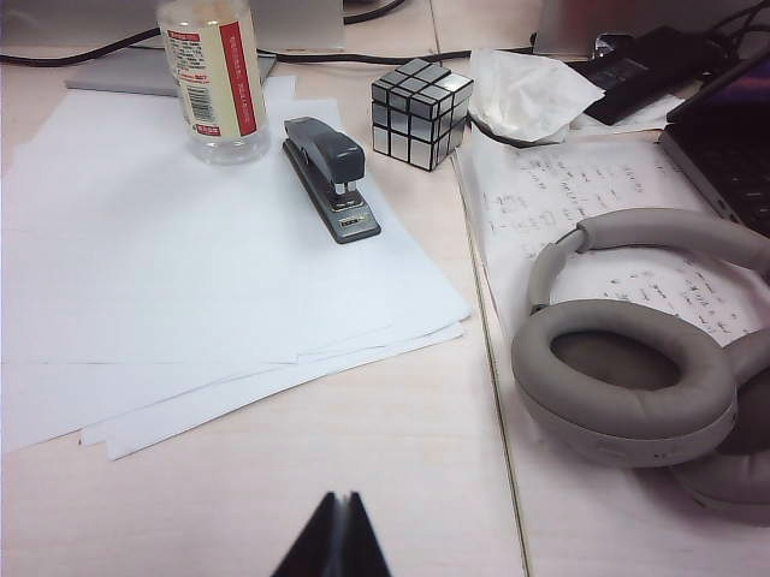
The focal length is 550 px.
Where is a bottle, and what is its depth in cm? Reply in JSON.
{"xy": [209, 42], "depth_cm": 37.0}
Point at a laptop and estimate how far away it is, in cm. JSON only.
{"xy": [715, 137], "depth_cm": 44.5}
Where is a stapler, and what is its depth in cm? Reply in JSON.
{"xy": [327, 161], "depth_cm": 35.8}
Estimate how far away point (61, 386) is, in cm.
29.3
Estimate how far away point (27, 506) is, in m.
0.249
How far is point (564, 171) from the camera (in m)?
0.443
